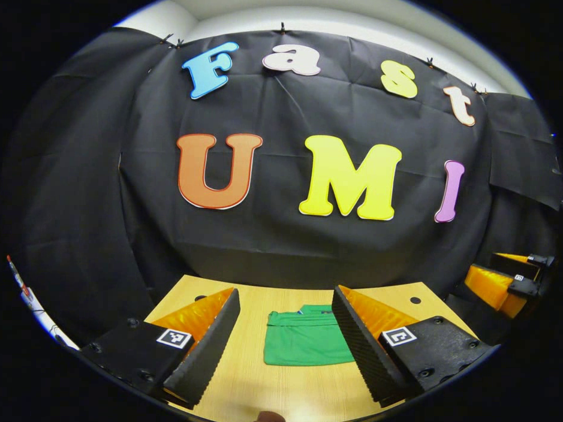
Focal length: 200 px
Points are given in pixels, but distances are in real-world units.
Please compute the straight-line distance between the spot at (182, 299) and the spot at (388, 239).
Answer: Straight line: 30.2 in.
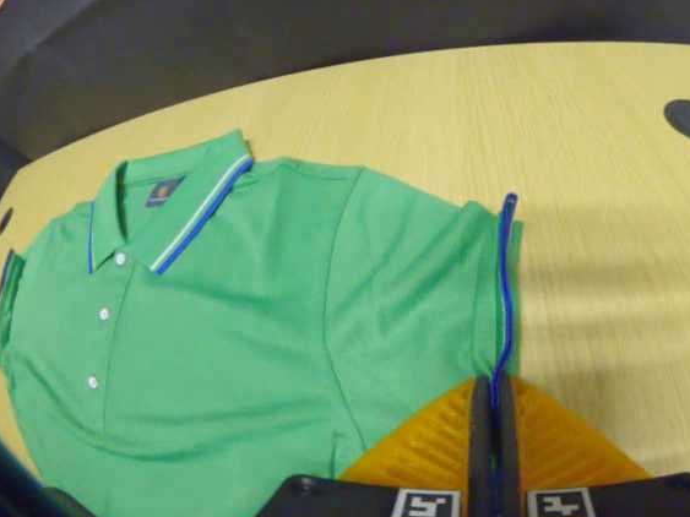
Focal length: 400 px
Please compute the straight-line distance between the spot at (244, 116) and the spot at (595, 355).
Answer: Straight line: 13.4 in.
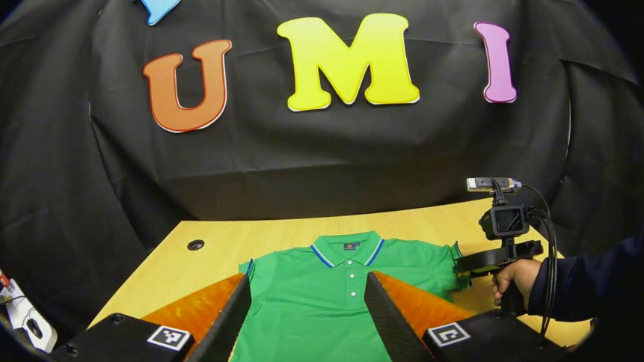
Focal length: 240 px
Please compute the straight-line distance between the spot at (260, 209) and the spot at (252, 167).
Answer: Straight line: 6.1 in.
